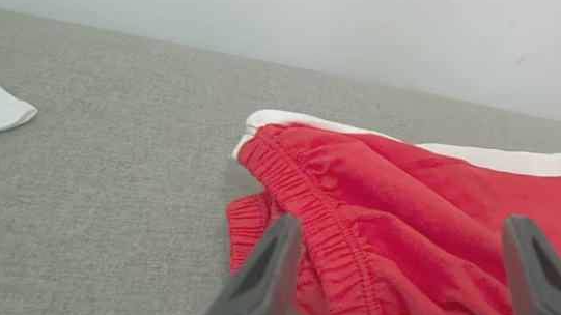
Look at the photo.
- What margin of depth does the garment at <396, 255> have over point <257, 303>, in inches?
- 4.0 inches.
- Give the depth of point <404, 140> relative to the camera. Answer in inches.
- 12.9 inches.
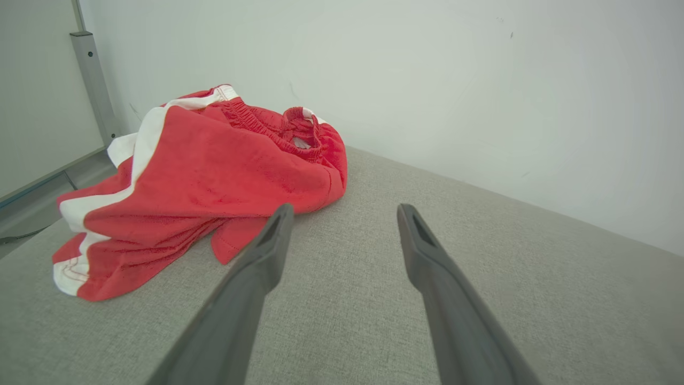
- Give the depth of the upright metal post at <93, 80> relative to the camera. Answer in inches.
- 23.8 inches.
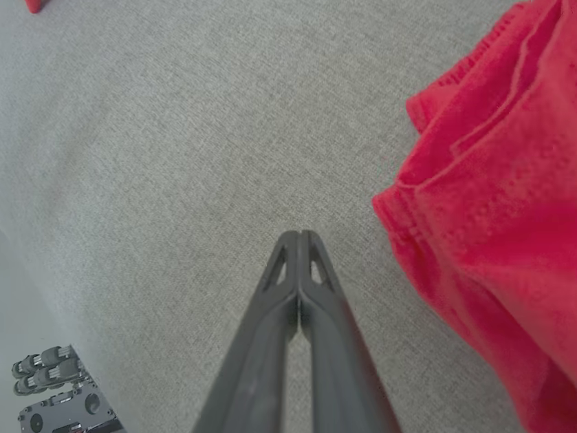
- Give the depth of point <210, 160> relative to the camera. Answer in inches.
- 6.6 inches.
